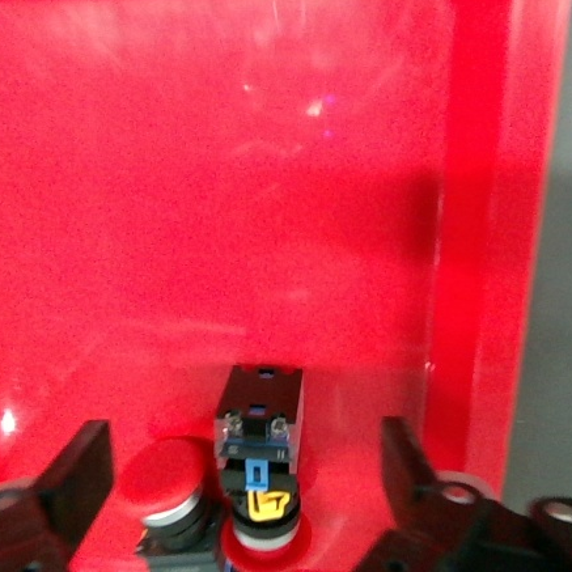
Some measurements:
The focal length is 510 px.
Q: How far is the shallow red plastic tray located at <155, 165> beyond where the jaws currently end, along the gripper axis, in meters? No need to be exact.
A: Roughly 0.03 meters.
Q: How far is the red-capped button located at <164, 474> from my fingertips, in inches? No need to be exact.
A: Roughly 3 inches.
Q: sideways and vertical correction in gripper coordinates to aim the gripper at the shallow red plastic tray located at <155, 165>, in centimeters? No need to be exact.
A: 4 centimeters left; 10 centimeters up.
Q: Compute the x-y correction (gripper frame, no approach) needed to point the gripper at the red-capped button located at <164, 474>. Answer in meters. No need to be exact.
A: 0.04 meters left; 0.03 meters down.
